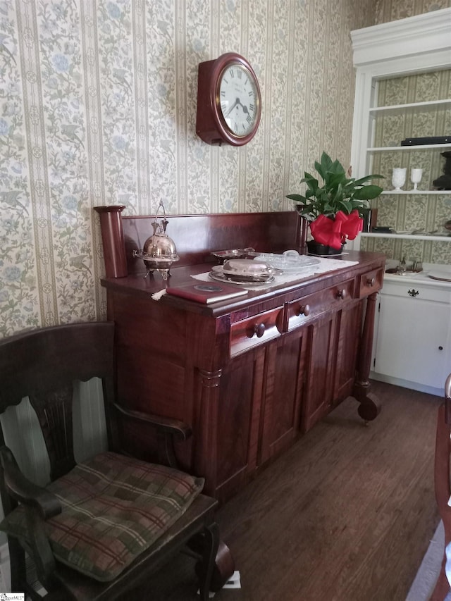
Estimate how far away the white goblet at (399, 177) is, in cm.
288.7
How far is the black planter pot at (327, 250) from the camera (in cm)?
218.9
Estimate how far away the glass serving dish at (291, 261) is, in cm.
179.4
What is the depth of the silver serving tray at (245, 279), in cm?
148.4
